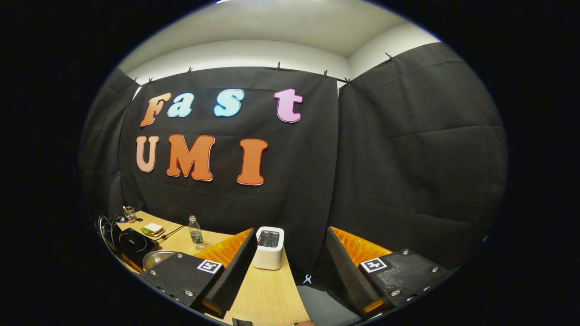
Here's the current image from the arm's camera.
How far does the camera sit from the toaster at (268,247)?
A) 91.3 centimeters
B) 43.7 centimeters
B
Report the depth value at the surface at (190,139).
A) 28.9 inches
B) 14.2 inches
A
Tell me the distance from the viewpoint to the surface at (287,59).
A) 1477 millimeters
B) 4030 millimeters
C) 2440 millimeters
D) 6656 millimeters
A
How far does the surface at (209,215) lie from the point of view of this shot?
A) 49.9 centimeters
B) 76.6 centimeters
B
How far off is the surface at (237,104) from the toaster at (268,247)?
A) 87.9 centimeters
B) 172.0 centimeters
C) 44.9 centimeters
A
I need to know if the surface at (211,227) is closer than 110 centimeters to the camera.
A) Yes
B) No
A
